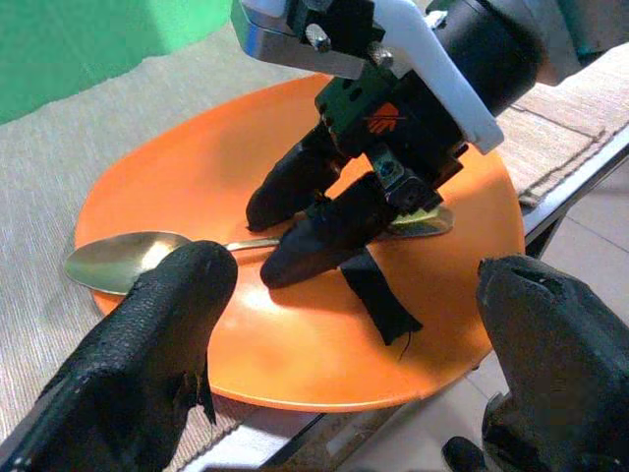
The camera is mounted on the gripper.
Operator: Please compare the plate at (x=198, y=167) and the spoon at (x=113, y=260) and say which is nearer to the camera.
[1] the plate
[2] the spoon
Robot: [2] the spoon
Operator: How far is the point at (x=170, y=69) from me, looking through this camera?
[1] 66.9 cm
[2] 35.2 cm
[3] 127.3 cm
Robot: [2] 35.2 cm
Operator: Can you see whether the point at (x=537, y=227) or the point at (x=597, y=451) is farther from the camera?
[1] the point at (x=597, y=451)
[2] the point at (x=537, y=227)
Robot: [2] the point at (x=537, y=227)
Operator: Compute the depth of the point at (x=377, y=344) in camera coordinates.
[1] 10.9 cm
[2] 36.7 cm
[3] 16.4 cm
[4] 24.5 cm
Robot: [3] 16.4 cm
